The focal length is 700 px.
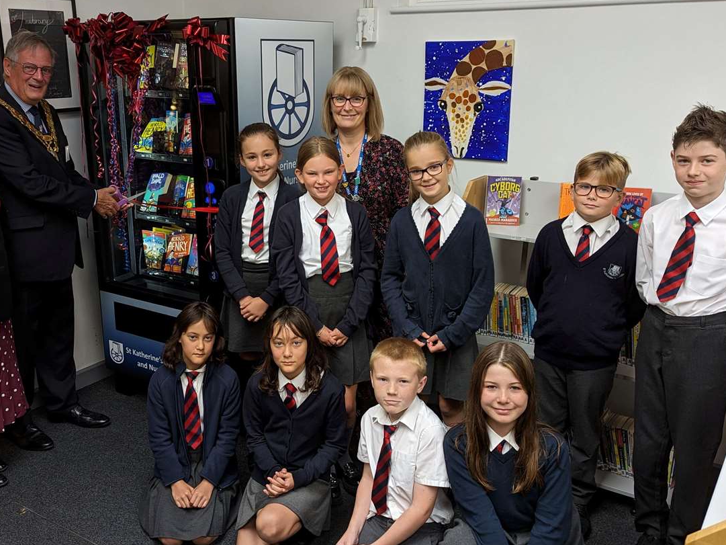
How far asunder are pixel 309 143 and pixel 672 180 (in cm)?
151

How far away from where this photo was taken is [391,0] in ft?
11.1

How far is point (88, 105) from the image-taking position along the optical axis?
3338 millimetres

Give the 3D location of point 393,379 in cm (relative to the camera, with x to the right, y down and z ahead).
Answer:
(9, 33, 213)

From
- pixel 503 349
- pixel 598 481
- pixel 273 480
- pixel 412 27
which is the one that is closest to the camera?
pixel 503 349

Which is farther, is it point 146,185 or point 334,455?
point 146,185

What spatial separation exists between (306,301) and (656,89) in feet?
5.48

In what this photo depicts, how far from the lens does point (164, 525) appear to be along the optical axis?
246cm

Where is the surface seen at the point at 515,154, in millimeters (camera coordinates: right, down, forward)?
(705, -546, 3262)

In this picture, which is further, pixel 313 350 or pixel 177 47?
pixel 177 47

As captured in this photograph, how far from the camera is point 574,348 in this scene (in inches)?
97.6

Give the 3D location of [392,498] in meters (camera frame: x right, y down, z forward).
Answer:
(0.09, 0.72, 2.23)

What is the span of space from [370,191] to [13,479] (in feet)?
6.30

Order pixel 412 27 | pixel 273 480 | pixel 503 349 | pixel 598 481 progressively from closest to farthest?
pixel 503 349 → pixel 273 480 → pixel 598 481 → pixel 412 27

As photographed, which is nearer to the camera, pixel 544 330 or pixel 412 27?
pixel 544 330

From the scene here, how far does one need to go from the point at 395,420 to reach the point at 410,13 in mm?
2070

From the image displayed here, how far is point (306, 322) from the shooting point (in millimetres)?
2463

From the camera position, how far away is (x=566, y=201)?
9.60 feet

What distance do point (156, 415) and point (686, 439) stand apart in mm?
1833

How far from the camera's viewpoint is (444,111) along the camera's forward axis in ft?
11.1

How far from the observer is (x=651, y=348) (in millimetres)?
2329

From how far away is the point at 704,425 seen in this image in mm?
2270

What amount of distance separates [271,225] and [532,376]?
1.26m
